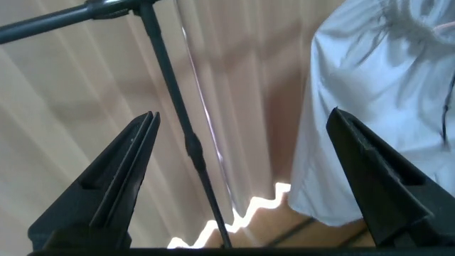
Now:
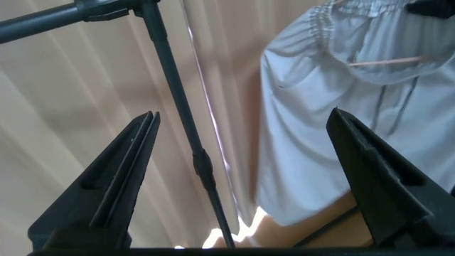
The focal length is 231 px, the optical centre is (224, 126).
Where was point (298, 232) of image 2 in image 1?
[290, 224]
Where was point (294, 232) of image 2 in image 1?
[286, 224]
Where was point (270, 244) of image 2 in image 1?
[263, 235]
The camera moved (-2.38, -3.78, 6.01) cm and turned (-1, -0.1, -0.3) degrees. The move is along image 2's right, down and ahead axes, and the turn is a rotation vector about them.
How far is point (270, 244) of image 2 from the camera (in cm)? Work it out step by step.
Match in image 1: (263, 235)
Lens distortion: small
With the camera's turn undone = (263, 235) rotated by (1, 0.1, 0.3) degrees = (263, 230)
Shift in y = 230 - 244 = -14 px
Pixels from centre = 230 - 126 = 104 px
Depth = (focal length · move down - pixels from centre · move ahead) / shift = (231 · (-3.78) - 104 · 6.01) / (-14) = (-873.18 - 625.04) / (-14) = -1498.22 / (-14) = 107.0 cm
